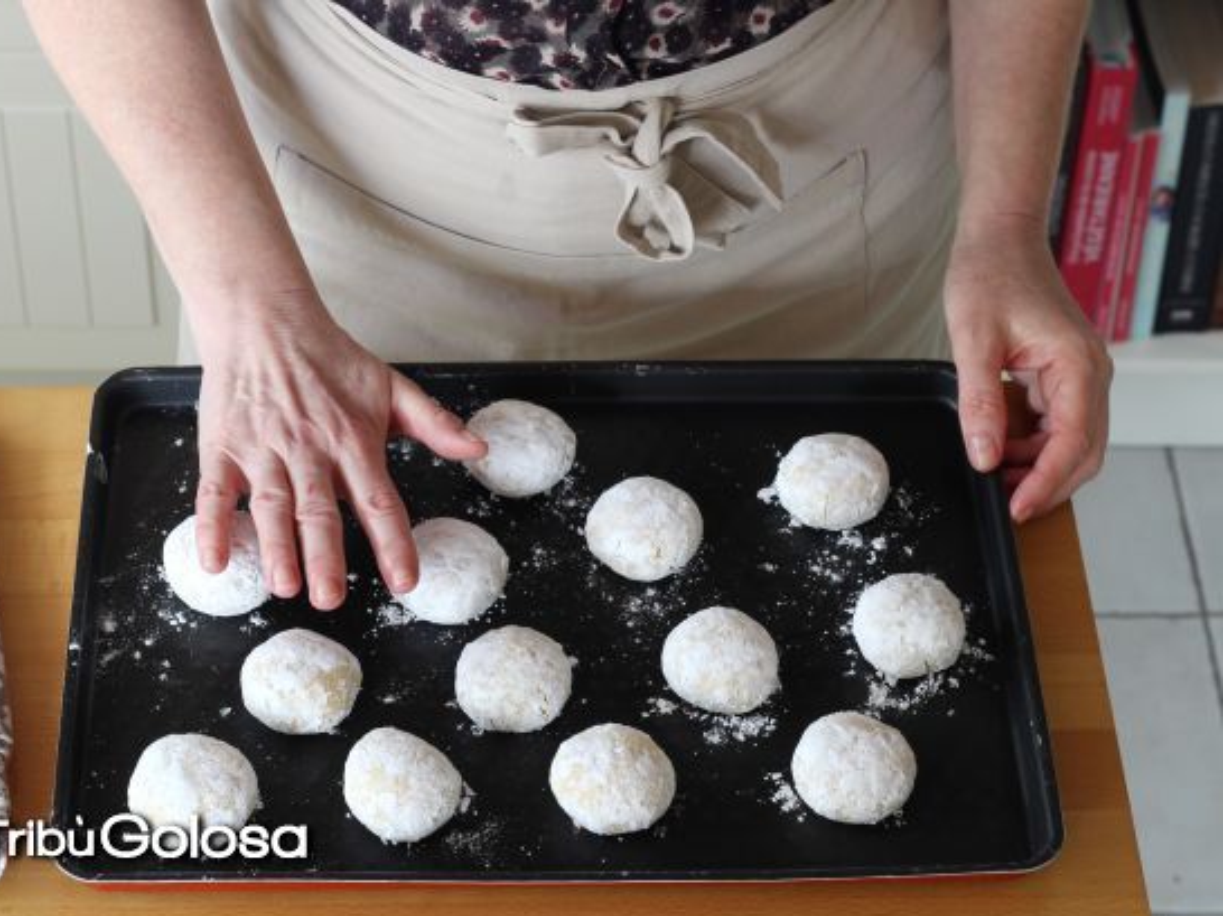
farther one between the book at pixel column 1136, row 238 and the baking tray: book
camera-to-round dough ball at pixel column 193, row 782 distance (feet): 4
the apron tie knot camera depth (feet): 4
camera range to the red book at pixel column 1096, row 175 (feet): 6
